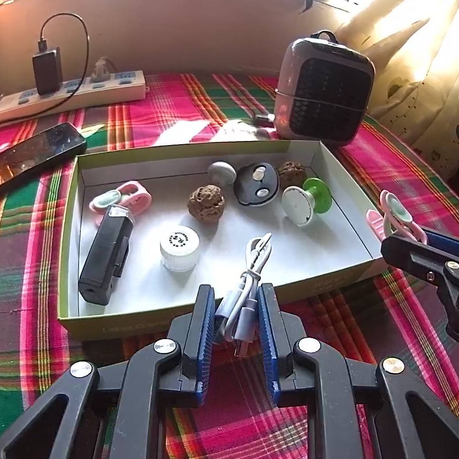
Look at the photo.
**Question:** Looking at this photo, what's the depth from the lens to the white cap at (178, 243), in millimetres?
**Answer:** 181 millimetres.

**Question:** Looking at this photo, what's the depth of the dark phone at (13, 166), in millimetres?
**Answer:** 219 millimetres.

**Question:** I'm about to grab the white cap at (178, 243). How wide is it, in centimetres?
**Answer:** 2.6 centimetres.

